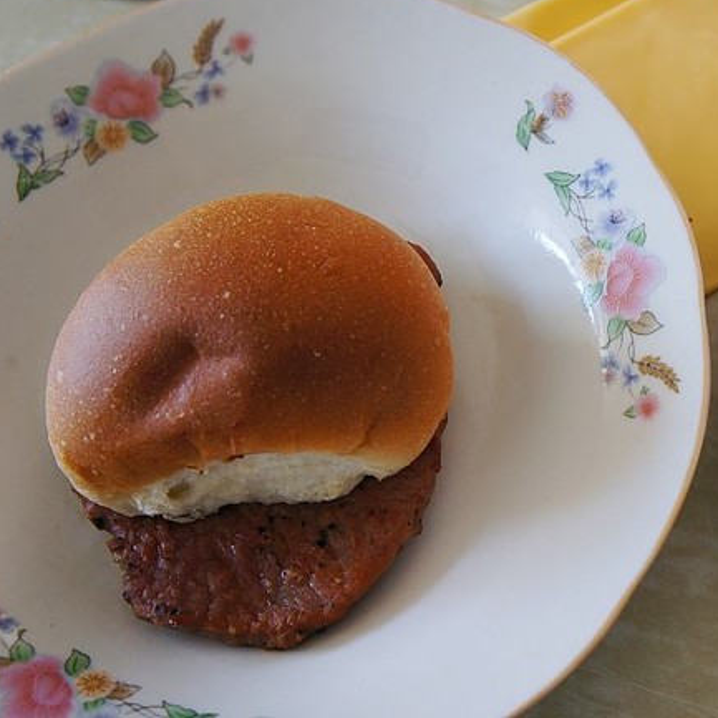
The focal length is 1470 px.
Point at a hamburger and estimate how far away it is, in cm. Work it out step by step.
Position in the image: (254, 413)
Endpoints: (204, 632), (304, 198)
Size in the image = sqrt((304 - 204)**2 + (632 - 198)**2) = 445 px
True size ~ 9.9 cm
Depth = focal length * true size / size in the image = 1470 * 9.9 / 445 = 32.7 cm
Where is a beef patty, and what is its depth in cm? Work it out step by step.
Position in the image: (269, 559)
Endpoints: (123, 592), (418, 526)
Size in the image = sqrt((418 - 123)**2 + (592 - 526)**2) = 302 px
True size ~ 6.9 cm
Depth = focal length * true size / size in the image = 1470 * 6.9 / 302 = 33.6 cm
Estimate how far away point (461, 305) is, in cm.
37.5
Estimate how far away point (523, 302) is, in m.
0.368
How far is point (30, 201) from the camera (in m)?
0.365
